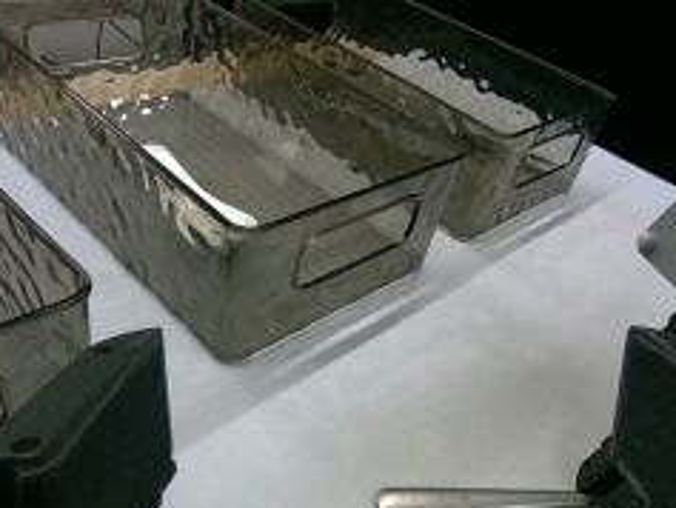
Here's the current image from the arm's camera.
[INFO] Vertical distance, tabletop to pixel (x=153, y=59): 30 mm
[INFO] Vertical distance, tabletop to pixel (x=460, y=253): 0 mm
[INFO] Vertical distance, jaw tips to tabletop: 136 mm
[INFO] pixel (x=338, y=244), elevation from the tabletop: 0 mm
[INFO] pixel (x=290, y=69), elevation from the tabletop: 66 mm
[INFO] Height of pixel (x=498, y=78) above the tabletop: 51 mm
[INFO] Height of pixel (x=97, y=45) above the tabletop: 44 mm
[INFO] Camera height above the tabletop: 214 mm
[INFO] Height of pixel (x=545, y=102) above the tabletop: 52 mm
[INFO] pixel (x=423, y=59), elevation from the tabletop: 37 mm
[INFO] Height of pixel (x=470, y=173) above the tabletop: 46 mm
